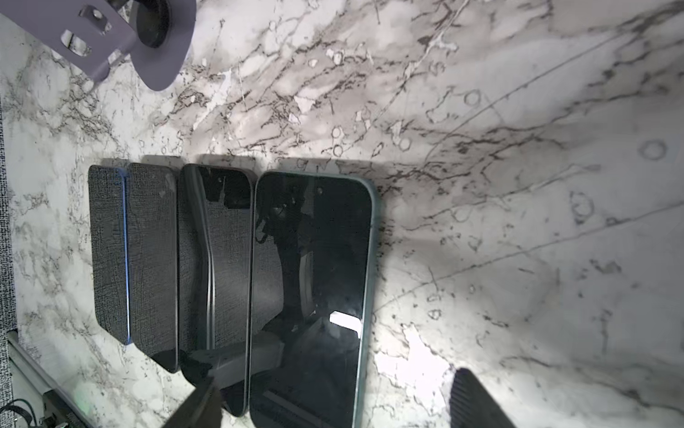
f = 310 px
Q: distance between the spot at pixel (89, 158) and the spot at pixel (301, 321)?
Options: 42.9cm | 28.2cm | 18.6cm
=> 28.2cm
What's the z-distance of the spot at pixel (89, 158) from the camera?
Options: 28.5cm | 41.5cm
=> 28.5cm
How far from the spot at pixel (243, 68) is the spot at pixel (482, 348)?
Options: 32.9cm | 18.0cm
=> 18.0cm
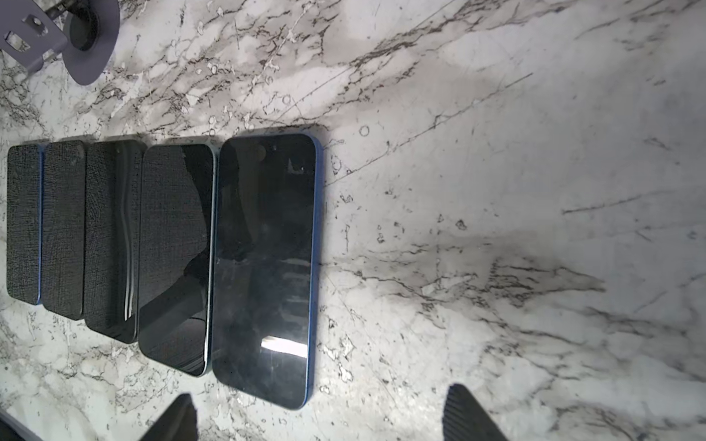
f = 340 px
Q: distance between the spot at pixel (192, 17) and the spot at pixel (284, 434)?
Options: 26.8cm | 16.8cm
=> 26.8cm
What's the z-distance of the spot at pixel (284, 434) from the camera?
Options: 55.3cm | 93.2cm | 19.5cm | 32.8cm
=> 19.5cm
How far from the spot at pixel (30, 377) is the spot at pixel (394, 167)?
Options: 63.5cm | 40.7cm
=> 40.7cm
